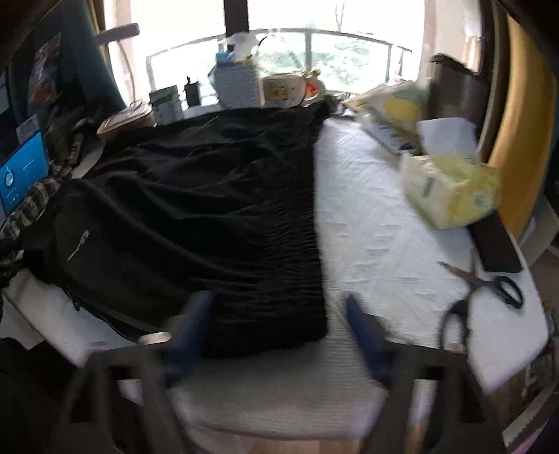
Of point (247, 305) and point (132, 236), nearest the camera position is point (247, 305).
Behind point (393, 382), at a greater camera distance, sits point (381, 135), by 22 cm.
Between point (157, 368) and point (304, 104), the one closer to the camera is point (157, 368).
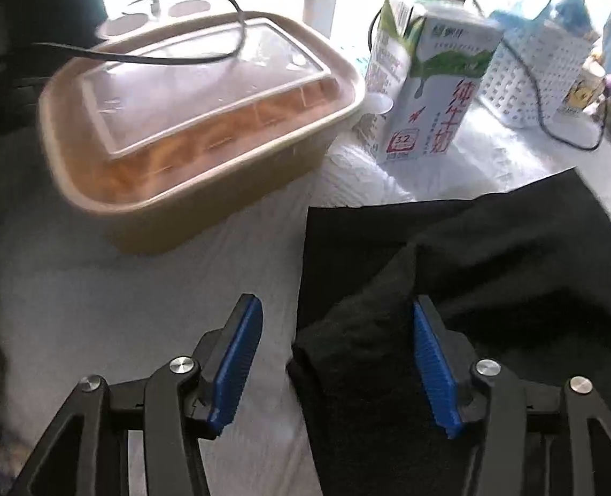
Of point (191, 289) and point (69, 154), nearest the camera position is point (69, 154).
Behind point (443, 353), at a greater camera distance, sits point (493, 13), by 11 cm.
